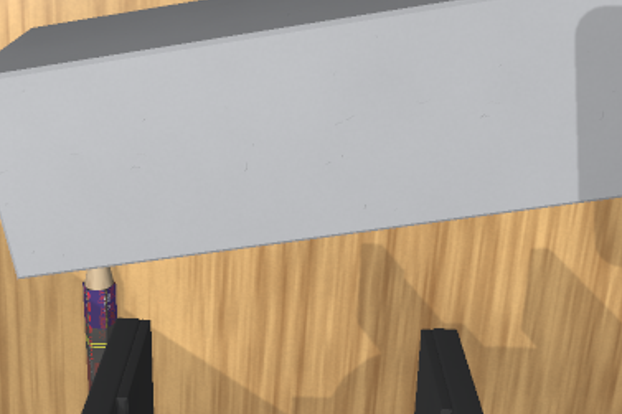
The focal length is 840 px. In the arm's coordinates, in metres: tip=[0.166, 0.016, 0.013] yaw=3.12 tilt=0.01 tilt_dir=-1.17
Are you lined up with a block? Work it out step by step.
Block: pixel (322, 109)
Going straight down, the gripper lands at: (290, 186)
Gap right in the image ≈ 0.006 m
Gap up in the image ≈ 0.016 m
Image right, in the arm's axes = (cos(yaw), sin(yaw)) = (cos(3.12), sin(3.12)) = (-1.000, 0.022)
Image up, in the arm's axes = (-sin(yaw), cos(yaw)) = (-0.022, -1.000)
Move = gap right · image right + gap up · image up = 0.006 · (-1.000, 0.022) + 0.016 · (-0.022, -1.000) = (-0.006, -0.016) m
Goal = tip + move = (0.166, 0.016) + (-0.006, -0.016) = (0.160, 0.000) m
Distance to move = √((-0.006)² + (-0.016)²) = 0.017 m
Lined up (within 0.02 m)? 0.017 < 0.02, so yes
